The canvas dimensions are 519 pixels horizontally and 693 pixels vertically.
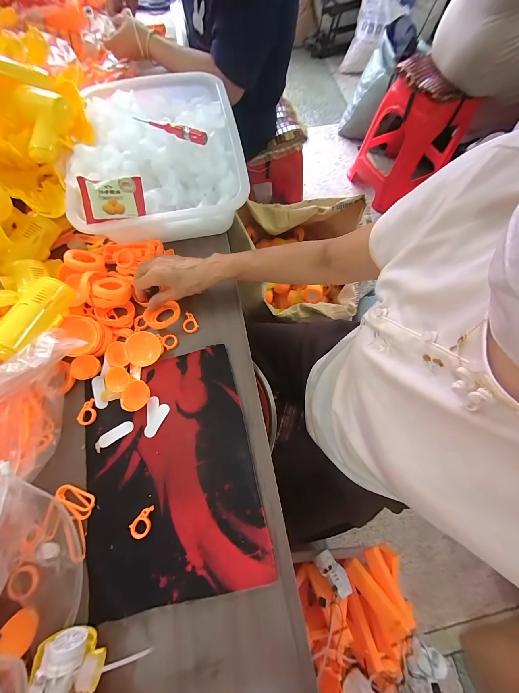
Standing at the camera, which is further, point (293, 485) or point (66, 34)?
point (66, 34)

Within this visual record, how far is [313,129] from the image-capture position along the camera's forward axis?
5.552ft

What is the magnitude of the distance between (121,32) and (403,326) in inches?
37.59

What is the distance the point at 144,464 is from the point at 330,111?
2.426 metres

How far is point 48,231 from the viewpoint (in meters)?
0.437

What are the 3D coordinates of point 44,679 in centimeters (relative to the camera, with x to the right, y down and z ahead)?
(-22.6, 34.9, 26.3)

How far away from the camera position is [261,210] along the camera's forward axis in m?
0.789

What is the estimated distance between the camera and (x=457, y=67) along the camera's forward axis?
0.979 metres

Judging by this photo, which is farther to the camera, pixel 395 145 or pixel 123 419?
pixel 395 145

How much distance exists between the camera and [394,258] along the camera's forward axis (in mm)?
264

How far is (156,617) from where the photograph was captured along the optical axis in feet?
0.986

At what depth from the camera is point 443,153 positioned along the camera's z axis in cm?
140.5

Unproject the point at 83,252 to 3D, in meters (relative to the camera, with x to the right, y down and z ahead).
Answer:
(-0.304, -0.162, 0.433)

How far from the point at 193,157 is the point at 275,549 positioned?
2.036ft

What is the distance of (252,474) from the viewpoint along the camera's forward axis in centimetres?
35.2

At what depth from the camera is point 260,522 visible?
1.087ft

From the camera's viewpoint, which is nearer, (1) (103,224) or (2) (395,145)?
(1) (103,224)

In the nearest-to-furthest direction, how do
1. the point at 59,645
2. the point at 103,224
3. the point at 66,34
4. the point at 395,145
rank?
the point at 59,645
the point at 103,224
the point at 66,34
the point at 395,145

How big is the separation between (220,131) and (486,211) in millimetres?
467

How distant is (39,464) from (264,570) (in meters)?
0.327

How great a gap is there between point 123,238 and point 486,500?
563mm

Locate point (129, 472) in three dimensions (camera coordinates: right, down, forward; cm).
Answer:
(-18.1, 17.7, 35.1)

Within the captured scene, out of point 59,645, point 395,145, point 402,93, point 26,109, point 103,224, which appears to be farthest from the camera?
point 395,145
